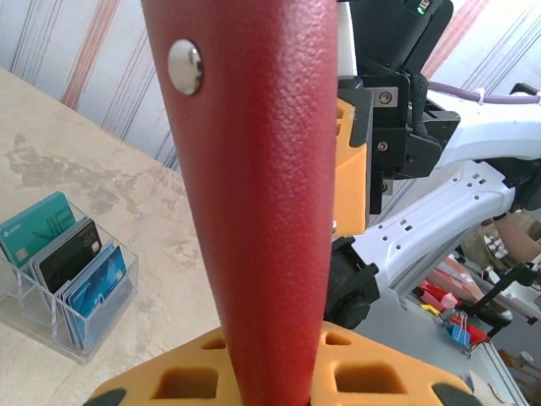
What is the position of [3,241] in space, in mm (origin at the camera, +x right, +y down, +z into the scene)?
(-216, 31, 308)

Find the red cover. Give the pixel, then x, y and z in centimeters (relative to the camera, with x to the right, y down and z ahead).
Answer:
(256,163), at (-0.2, -0.5, 4.6)

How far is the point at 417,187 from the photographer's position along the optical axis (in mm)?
743

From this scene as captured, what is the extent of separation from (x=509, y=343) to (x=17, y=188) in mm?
2849

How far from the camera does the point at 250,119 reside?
4.5cm

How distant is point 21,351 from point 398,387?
1.151ft

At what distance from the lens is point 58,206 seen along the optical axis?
0.37 m

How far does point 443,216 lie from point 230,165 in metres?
0.45

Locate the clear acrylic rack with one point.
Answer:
[20, 306]

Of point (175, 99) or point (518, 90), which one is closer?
point (175, 99)

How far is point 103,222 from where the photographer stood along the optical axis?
1.607ft

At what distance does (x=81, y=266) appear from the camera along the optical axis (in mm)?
367

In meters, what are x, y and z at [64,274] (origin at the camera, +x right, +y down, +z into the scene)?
(-0.185, 0.064, 0.342)

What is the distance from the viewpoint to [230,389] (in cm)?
6.3

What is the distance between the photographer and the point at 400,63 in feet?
0.80

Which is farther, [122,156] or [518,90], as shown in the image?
[122,156]

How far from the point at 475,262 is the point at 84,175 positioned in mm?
1308

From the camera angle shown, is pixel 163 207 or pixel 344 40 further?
pixel 163 207

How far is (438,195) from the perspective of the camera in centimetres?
46.7
